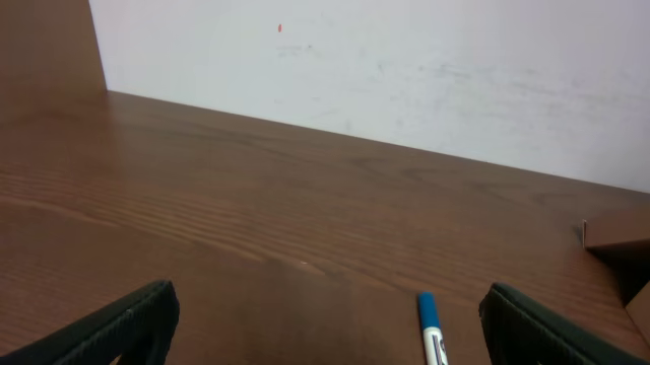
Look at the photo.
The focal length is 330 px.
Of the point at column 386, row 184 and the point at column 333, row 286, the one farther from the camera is the point at column 386, row 184.
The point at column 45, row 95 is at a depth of 566 mm.
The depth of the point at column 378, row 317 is 289 mm.
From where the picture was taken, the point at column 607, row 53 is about 493 mm away.
